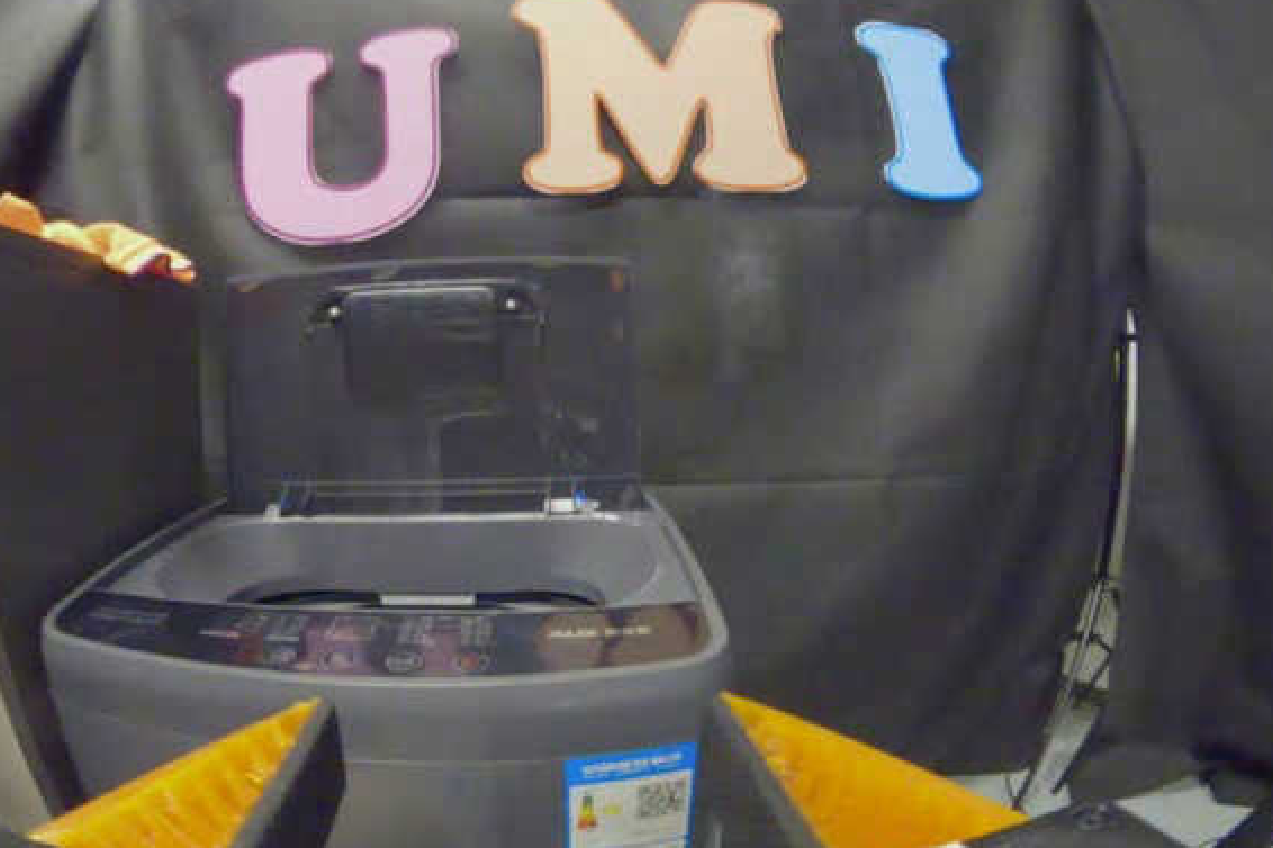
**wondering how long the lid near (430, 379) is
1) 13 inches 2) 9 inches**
1) 13 inches

